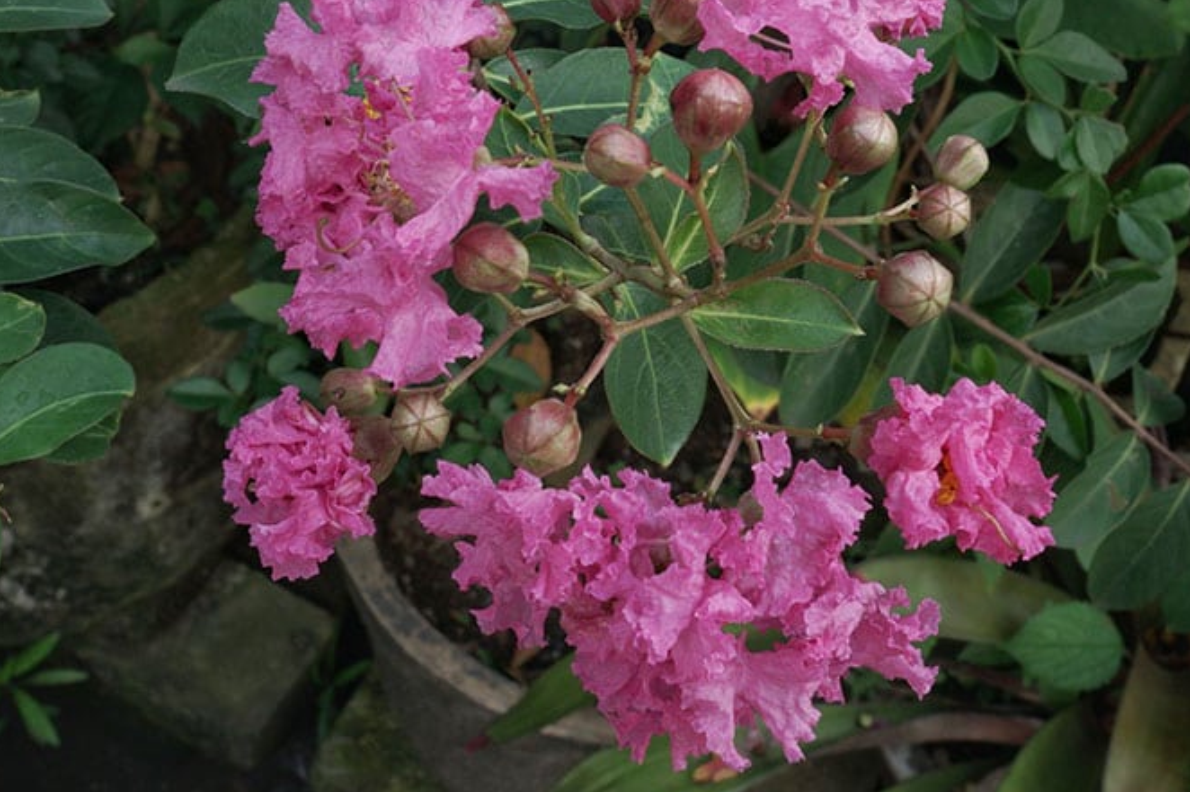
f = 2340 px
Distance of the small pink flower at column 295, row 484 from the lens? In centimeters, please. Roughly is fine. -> 54 cm
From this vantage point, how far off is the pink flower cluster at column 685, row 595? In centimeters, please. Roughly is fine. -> 51 cm
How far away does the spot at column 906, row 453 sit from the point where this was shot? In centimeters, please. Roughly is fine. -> 53 cm
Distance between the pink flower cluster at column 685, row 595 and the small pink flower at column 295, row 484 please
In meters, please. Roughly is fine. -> 0.10 m
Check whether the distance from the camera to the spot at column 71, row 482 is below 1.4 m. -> yes
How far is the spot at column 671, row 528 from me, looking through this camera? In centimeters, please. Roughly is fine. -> 52 cm
